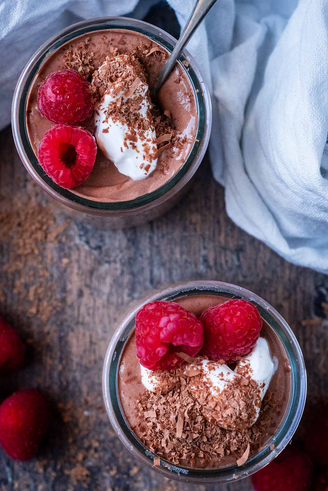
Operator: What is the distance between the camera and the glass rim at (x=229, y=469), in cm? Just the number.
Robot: 24.1
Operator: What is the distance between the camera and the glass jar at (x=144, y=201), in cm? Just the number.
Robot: 23.9
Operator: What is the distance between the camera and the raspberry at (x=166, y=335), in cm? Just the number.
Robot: 21.4
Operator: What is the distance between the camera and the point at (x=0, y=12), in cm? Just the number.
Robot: 24.6
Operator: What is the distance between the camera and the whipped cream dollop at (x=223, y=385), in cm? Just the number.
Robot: 22.6
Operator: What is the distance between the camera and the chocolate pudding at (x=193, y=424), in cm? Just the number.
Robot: 22.9
